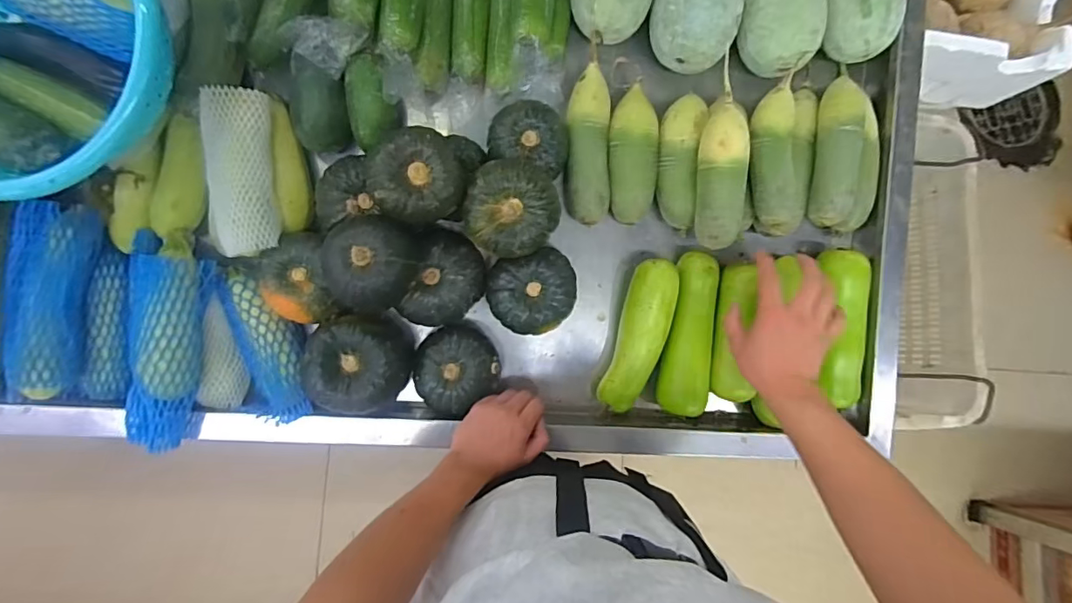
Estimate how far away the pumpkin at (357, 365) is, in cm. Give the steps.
Endpoints: (300, 364), (413, 363)
Real span ≈ 14.1 cm
Span in the image = √((413 - 300)² + (364 - 363)²) = 113 px
Focal length ≈ 520 px
Depth = focal length × real span / span in the image = 520 × 14.1 / 113 = 64.9 cm
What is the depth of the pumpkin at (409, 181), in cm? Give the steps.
Endpoints: (365, 175), (465, 175)
Real span ≈ 11.3 cm
Span in the image = 465 - 365 = 100 px
Depth = focal length × real span / span in the image = 520 × 11.3 / 100 = 58.8 cm
